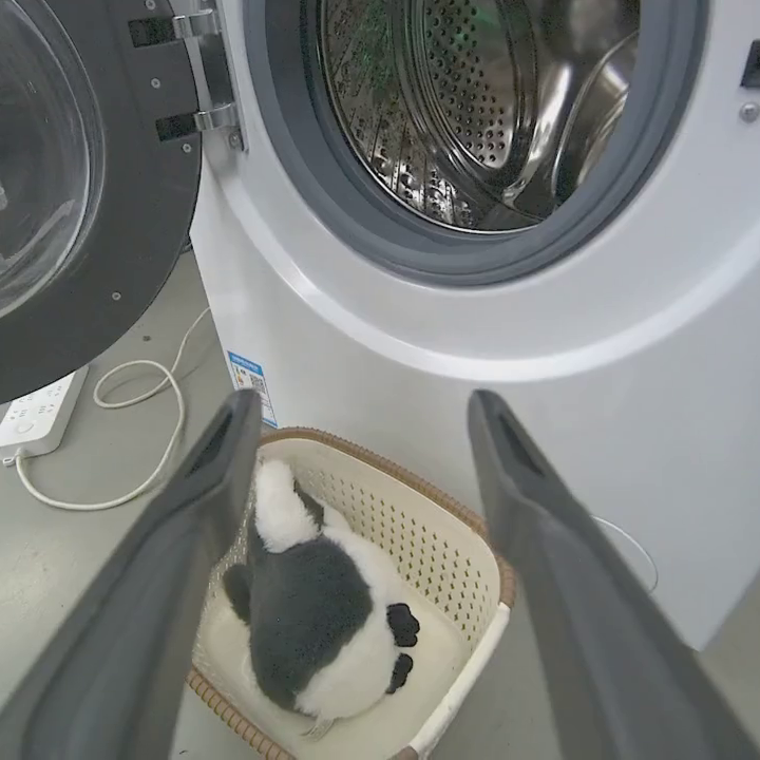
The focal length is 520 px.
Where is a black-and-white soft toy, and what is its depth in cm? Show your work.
Position in the image: (317, 587)
Edges: (249, 660), (364, 539)
Size in pixels = √((364 - 249)² + (660 - 539)²) = 167 px
Real size ≈ 13.9 cm
Distance from the camera = focal length · real size / size in pixels = 520 · 13.9 / 167 = 43.3 cm
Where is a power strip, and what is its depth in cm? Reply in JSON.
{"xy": [36, 420], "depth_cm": 81.9}
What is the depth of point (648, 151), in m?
0.294
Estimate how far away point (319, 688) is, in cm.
40.1
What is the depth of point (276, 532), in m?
0.481
